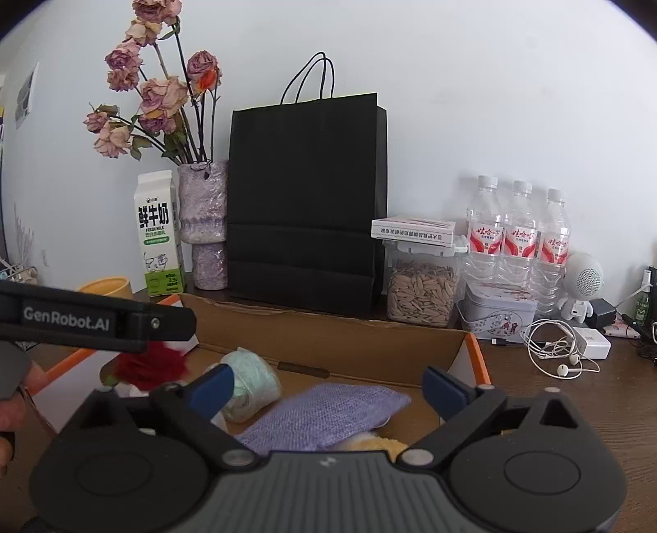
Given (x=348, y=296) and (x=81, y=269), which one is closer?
(x=348, y=296)

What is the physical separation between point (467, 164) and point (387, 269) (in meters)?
0.23

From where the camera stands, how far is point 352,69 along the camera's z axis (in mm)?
427

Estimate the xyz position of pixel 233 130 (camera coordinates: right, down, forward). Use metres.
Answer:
(-0.156, -0.270, 0.429)

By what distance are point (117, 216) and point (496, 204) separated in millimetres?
943

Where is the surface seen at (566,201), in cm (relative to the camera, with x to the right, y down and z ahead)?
(40.7, -16.3, 38.9)

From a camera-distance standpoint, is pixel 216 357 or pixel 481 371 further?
pixel 216 357

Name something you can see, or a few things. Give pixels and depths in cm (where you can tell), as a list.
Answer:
- purple cloth [325, 414]
- pale green roll [251, 386]: 23.0 cm

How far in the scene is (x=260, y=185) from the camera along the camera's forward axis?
1.468 feet

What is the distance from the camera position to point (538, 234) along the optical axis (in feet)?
1.30

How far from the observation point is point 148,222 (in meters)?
0.46

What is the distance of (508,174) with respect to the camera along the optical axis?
0.41 meters

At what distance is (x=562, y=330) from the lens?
0.34 meters

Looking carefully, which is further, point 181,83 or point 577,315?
point 577,315

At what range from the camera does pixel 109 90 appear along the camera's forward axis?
0.58 m

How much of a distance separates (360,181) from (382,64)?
25.1 centimetres

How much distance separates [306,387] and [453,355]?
0.478ft

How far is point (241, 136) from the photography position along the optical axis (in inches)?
16.89
